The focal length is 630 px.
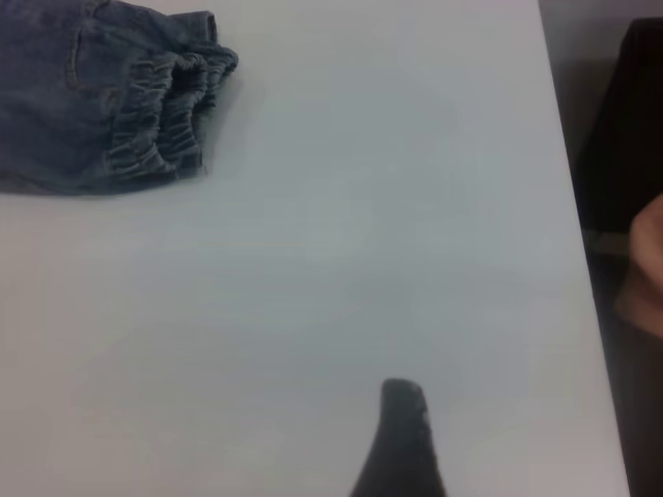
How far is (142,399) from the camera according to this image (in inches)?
16.36

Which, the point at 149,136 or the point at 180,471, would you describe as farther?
the point at 149,136

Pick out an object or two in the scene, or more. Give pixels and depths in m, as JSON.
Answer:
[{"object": "waistband", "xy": [166, 109], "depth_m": 0.496}]

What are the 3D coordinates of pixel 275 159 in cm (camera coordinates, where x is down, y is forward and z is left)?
(-8.0, 53.4, 4.3)

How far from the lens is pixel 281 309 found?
455 millimetres

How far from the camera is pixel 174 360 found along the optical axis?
431mm

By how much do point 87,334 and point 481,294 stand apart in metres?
0.283

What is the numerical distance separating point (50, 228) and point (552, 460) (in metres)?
0.396

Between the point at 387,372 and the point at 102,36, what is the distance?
1.231 ft

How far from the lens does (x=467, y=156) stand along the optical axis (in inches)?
21.42

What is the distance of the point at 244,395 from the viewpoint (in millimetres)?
419

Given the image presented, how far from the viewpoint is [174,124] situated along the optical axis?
49.5 cm

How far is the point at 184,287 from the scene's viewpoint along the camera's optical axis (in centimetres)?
46.3

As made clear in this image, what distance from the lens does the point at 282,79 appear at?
0.589m

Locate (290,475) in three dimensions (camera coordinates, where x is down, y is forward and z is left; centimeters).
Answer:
(13.7, 39.2, 2.2)

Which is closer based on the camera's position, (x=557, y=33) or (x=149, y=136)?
(x=149, y=136)

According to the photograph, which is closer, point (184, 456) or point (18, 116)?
point (184, 456)

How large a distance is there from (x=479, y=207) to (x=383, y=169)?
0.085m
